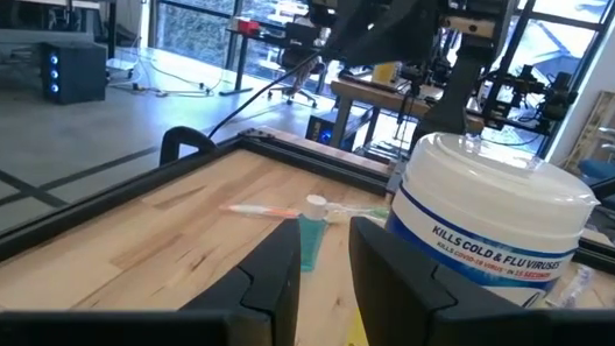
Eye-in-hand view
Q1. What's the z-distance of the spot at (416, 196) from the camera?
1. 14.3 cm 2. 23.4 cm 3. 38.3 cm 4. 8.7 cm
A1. 2

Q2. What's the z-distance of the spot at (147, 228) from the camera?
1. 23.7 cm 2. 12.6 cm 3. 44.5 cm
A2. 3

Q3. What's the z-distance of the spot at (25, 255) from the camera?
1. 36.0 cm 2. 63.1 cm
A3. 1

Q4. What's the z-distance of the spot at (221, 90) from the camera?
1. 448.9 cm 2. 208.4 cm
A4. 1

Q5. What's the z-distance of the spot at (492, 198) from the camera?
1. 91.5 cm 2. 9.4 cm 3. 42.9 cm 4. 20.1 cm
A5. 4

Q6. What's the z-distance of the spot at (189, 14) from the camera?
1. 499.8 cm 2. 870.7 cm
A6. 1

